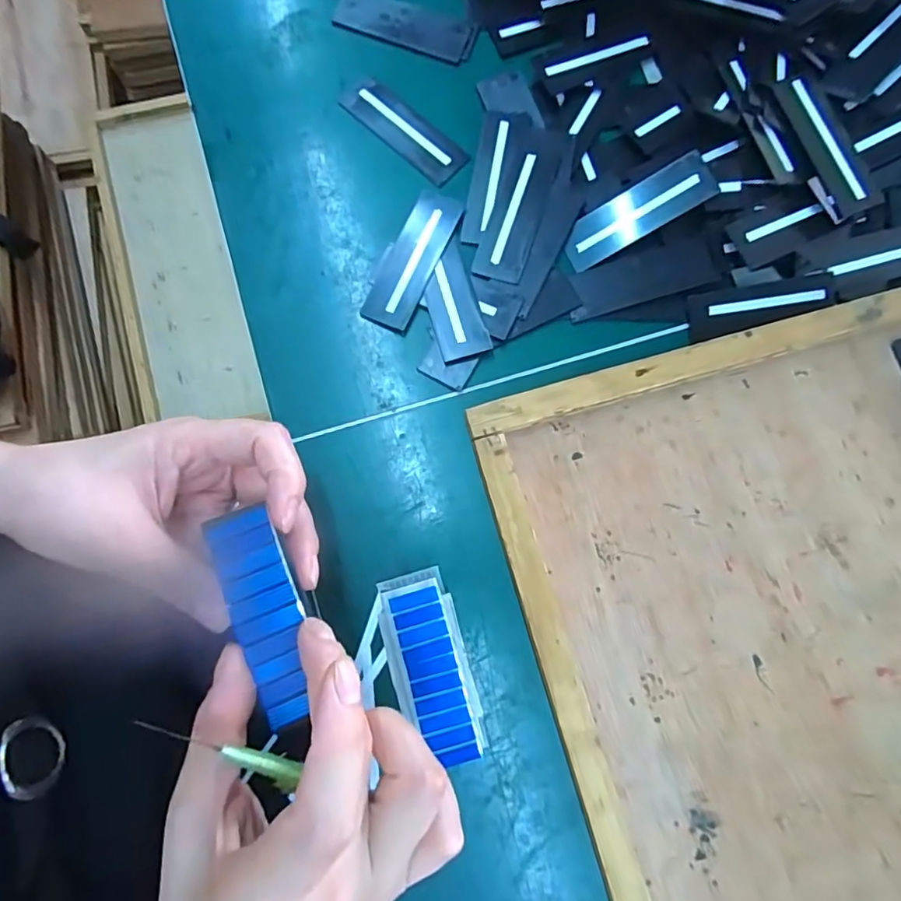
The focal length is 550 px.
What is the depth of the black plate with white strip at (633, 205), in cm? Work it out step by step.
Endpoints: (566, 254), (709, 170)
Physical span ≈ 10.1 cm
Span in pixels = √((709 - 566)² + (254 - 170)²) = 166 px
Distance from the camera = focal length · physical span / span in pixels = 550 · 10.1 / 166 = 33.5 cm
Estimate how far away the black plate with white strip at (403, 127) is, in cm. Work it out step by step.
Endpoints: (349, 88), (454, 176)
Physical span ≈ 8.9 cm
Span in pixels = √((454 - 349)² + (176 - 88)²) = 137 px
Distance from the camera = focal length · physical span / span in pixels = 550 · 8.9 / 137 = 35.7 cm
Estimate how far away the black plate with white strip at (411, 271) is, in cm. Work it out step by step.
Endpoints: (442, 196), (379, 325)
Physical span ≈ 8.9 cm
Span in pixels = √((442 - 379)² + (325 - 196)²) = 144 px
Distance from the camera = focal length · physical span / span in pixels = 550 · 8.9 / 144 = 34.0 cm
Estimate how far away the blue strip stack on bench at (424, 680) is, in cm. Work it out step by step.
Endpoints: (405, 577), (455, 766)
Physical span ≈ 10.3 cm
Span in pixels = √((455 - 405)² + (766 - 577)²) = 196 px
Distance from the camera = focal length · physical span / span in pixels = 550 · 10.3 / 196 = 28.9 cm
